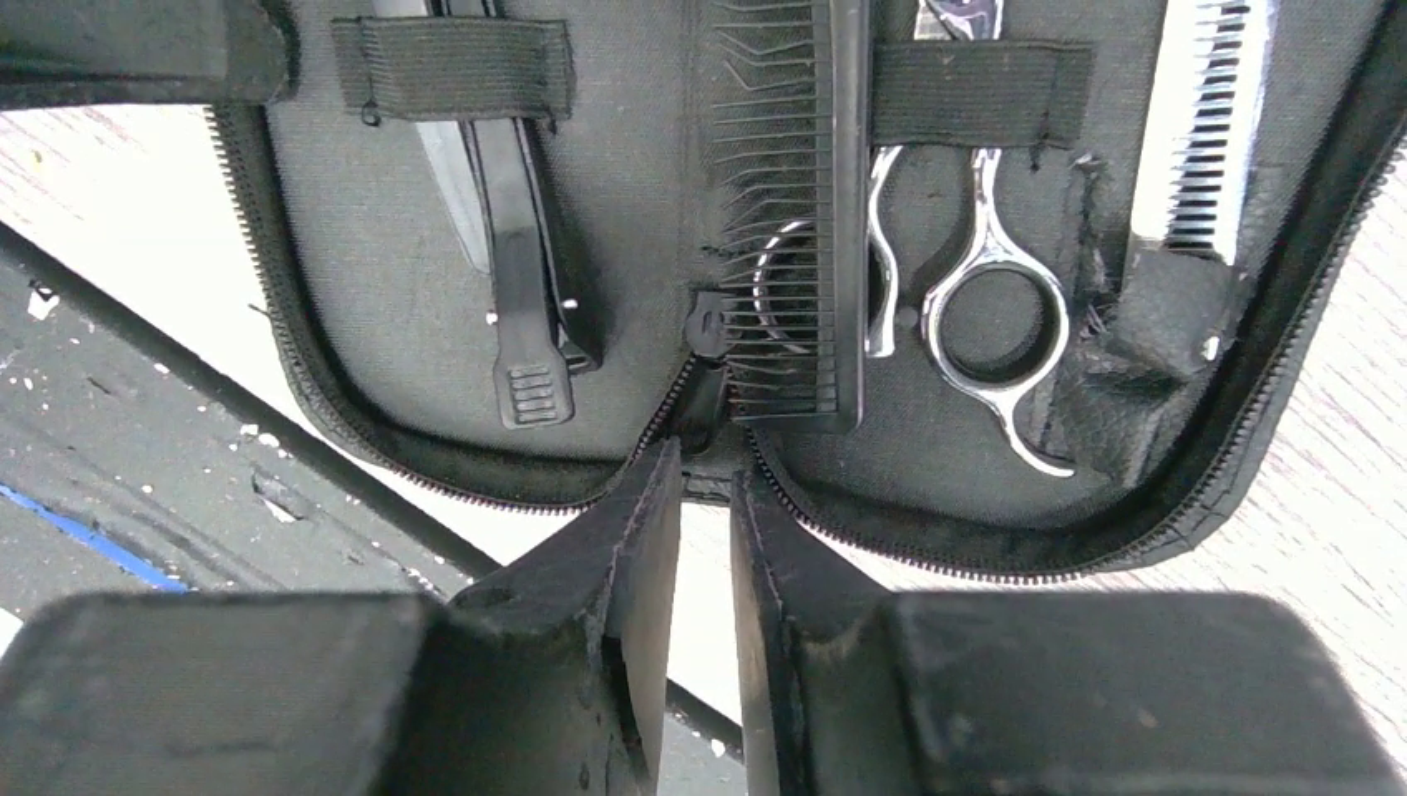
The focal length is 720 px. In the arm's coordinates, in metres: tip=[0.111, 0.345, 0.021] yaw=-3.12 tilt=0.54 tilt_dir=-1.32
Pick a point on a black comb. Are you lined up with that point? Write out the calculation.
Black comb: pixel (793, 108)
Going straight down, the gripper lands at: (695, 474)
Gap right in the image ≈ 0.018 m
Gap up in the image ≈ 0.072 m
Image right, in the arm's axes = (cos(yaw), sin(yaw)) = (cos(-3.12), sin(-3.12)) = (-1.000, -0.022)
Image up, in the arm's axes = (-sin(yaw), cos(yaw)) = (0.022, -1.000)
Move = gap right × image right + gap up × image up = 0.018 × (-1.000, -0.022) + 0.072 × (0.022, -1.000) = (-0.016, -0.072) m
Target = tip + move = (0.111, 0.345) + (-0.016, -0.072) = (0.095, 0.273) m
Distance to move = √((-0.016)² + (-0.072)²) = 0.074 m
Lined up (within 0.02 m)? 0.074 ≥ 0.02, so no
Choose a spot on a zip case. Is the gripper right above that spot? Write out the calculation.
Zip case: pixel (618, 214)
Going straight down, the gripper lands at: (695, 474)
Gap right in the image ≈ -0.015 m
Gap up in the image ≈ 0.053 m
Image right, in the arm's axes = (cos(yaw), sin(yaw)) = (cos(-3.12), sin(-3.12)) = (-1.000, -0.022)
Image up, in the arm's axes = (-sin(yaw), cos(yaw)) = (0.022, -1.000)
Move = gap right × image right + gap up × image up = -0.015 × (-1.000, -0.022) + 0.053 × (0.022, -1.000) = (0.016, -0.053) m
Target = tip + move = (0.111, 0.345) + (0.016, -0.053) = (0.127, 0.292) m
Distance to move = √(0.016² + (-0.053)²) = 0.055 m
Lined up (within 0.02 m)? 0.055 ≥ 0.02, so no
